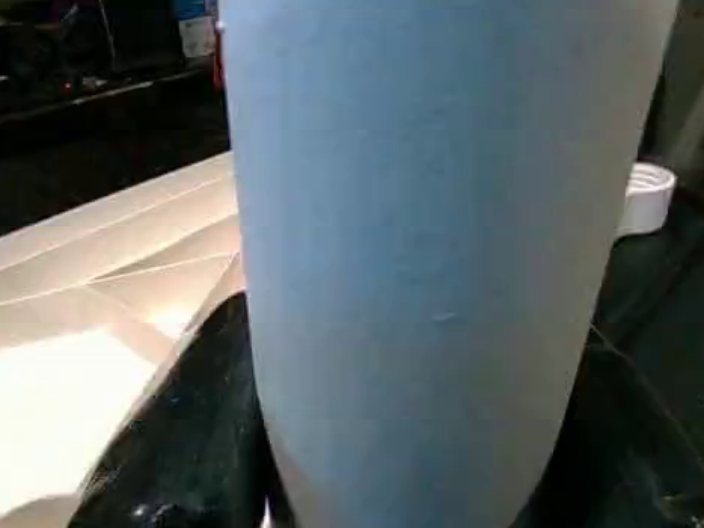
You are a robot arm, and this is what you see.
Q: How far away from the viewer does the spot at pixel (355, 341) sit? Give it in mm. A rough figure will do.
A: About 55 mm
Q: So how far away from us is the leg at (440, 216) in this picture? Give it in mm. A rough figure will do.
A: About 49 mm
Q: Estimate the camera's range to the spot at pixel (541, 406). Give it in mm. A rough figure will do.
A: About 64 mm
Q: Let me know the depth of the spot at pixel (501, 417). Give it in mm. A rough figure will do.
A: About 61 mm
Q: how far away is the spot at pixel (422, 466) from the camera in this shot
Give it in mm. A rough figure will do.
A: About 61 mm
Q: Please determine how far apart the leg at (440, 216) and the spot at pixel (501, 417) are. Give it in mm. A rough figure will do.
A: About 24 mm
